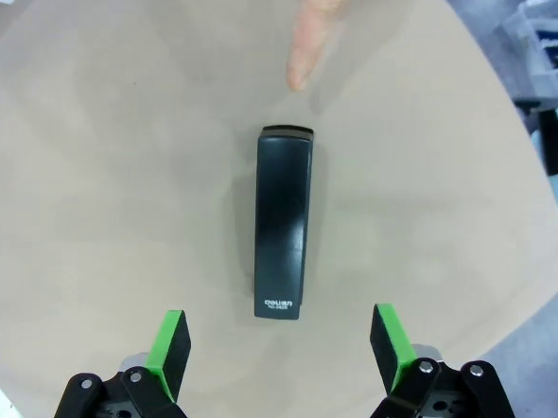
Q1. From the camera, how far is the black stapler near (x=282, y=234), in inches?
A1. The black stapler near (x=282, y=234) sits about 7.2 inches away.

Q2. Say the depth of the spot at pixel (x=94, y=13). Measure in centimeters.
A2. Close to 21.1 centimeters.

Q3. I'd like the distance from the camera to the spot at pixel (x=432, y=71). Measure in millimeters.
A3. Its depth is about 209 millimeters.

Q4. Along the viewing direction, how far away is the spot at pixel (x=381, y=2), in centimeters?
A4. The spot at pixel (x=381, y=2) sits about 20.2 centimeters away.

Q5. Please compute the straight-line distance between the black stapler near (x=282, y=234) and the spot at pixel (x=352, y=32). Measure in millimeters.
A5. Just about 143 millimeters.

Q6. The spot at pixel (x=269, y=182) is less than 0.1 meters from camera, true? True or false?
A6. false

